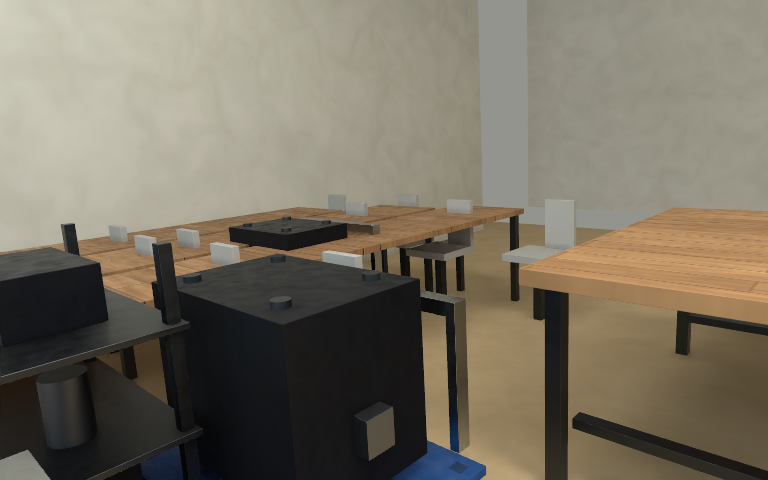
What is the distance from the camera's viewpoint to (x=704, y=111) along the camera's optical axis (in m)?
7.506

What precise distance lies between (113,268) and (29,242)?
1.339 m

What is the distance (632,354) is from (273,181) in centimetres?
329.2

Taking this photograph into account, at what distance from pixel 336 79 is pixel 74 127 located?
248.7 centimetres

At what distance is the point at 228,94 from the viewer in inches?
178.87

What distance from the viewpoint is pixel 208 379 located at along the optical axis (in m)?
1.518

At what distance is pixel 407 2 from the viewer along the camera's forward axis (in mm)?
6016

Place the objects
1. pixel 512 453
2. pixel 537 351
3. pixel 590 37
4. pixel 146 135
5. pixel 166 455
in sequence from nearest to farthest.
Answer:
pixel 166 455, pixel 512 453, pixel 537 351, pixel 146 135, pixel 590 37

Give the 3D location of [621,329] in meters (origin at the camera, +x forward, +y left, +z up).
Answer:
(3.471, -1.534, -0.578)

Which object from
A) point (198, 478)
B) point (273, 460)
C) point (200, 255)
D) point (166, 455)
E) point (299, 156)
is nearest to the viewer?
point (273, 460)

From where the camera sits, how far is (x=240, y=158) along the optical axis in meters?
4.676

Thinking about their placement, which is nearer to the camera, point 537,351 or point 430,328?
point 537,351

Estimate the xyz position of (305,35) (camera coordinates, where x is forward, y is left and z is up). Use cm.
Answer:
(506.0, 73.9, 192.5)

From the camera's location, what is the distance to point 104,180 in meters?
3.897

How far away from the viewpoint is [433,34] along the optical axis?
20.940ft

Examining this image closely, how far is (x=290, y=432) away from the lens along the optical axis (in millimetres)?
1259

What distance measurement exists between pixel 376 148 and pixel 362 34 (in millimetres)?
1177

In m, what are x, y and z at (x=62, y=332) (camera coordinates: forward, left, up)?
(1.373, 0.821, -0.236)

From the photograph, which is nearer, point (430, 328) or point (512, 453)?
point (512, 453)

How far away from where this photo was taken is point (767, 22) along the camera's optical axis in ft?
22.512

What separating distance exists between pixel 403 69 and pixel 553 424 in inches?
193.03

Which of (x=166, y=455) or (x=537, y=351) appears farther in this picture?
(x=537, y=351)

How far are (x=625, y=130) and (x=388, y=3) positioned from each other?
4509mm
